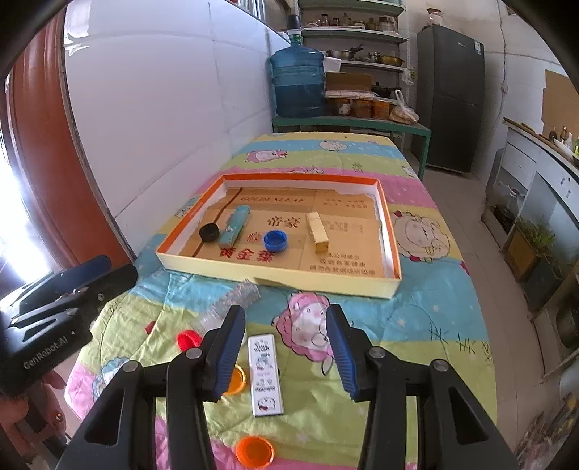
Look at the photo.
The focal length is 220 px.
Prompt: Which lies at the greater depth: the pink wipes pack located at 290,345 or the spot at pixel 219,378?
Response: not in view

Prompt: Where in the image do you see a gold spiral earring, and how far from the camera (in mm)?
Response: gold spiral earring not visible

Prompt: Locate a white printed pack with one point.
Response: 265,374

